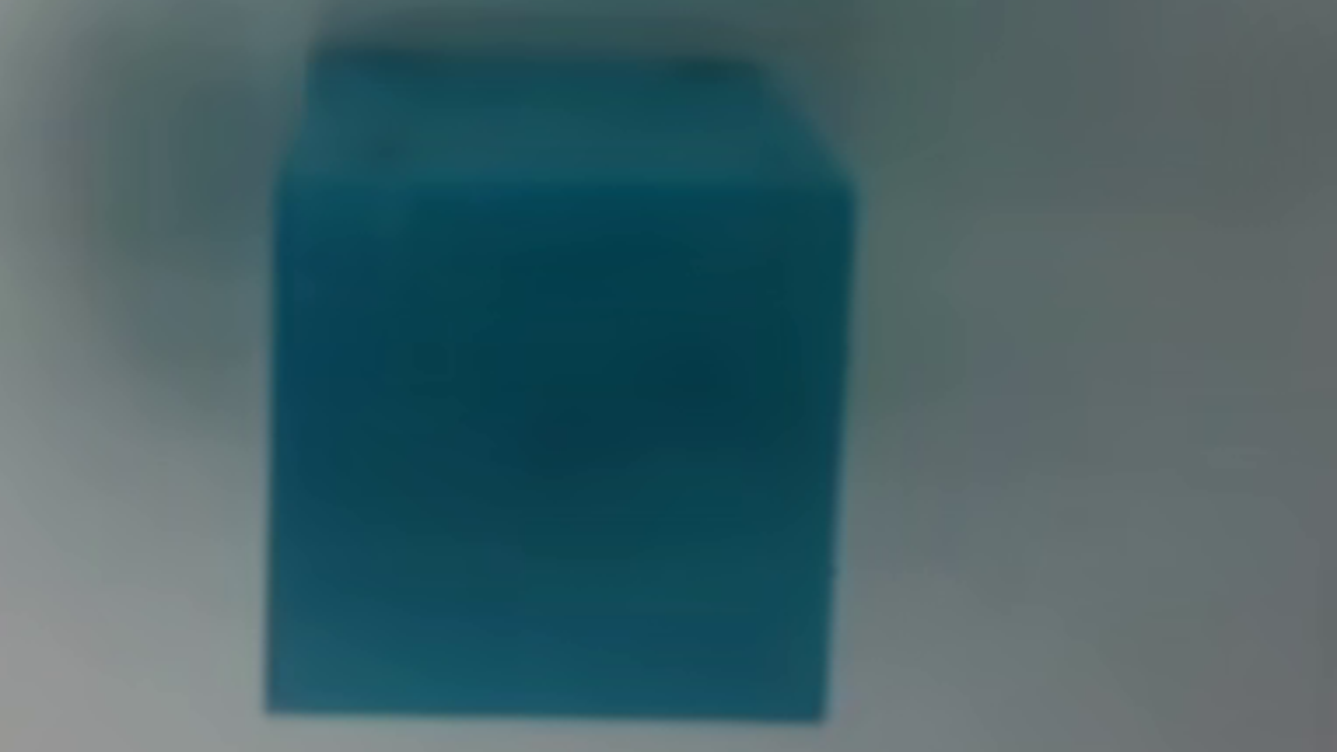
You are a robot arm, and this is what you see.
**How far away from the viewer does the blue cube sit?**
141 mm

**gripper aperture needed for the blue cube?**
39 mm

